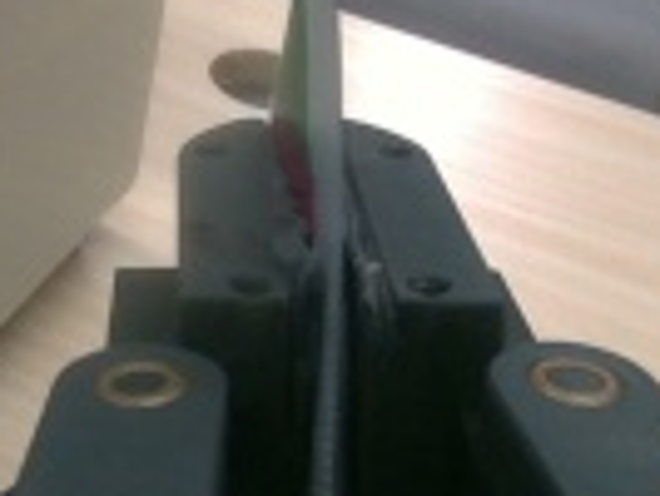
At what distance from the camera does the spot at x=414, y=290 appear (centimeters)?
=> Around 8.2 cm.
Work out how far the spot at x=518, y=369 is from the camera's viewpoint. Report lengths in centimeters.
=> Around 7.7 cm.
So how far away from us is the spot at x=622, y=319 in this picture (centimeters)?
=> Around 37.7 cm.
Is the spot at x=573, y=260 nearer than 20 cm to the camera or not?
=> No.
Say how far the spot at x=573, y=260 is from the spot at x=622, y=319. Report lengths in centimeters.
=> Around 3.0 cm.
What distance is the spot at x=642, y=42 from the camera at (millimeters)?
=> Around 1972 mm.
